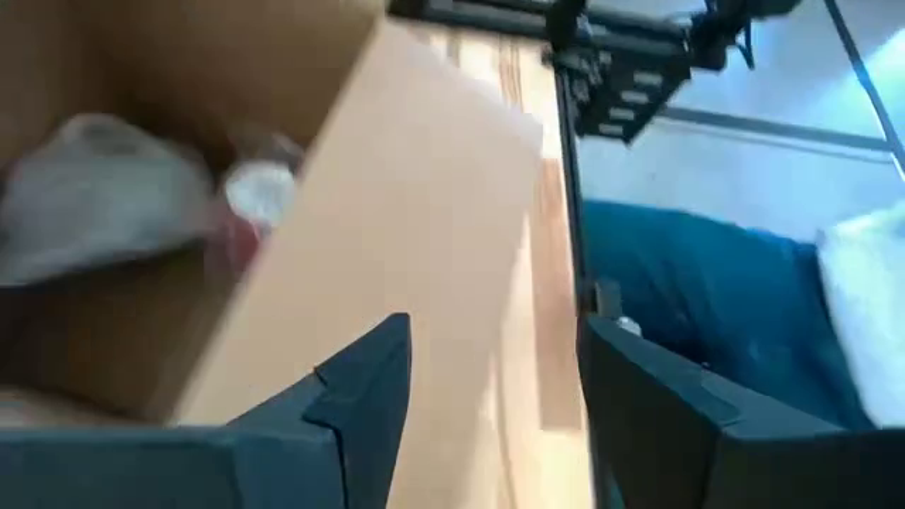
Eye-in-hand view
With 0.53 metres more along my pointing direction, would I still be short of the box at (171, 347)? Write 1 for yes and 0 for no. 0
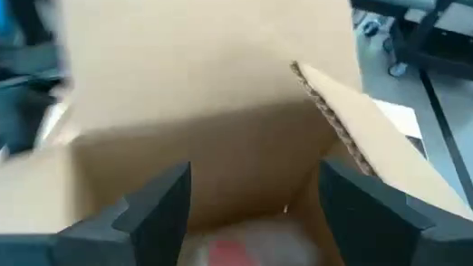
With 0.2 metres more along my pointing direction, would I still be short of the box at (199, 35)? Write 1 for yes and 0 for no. 0
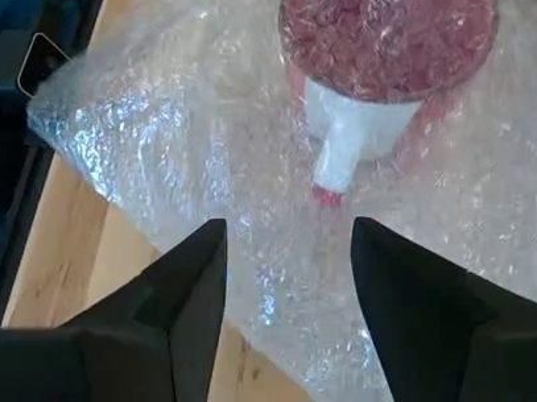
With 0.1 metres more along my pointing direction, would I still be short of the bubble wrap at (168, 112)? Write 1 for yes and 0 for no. 1
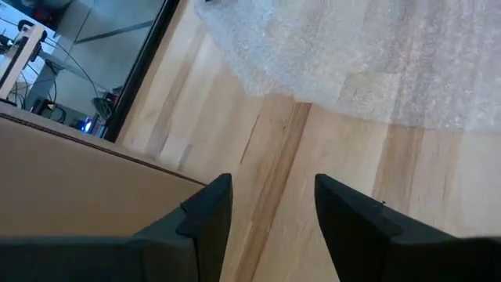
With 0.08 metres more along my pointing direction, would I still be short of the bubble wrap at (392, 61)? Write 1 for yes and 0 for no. 1
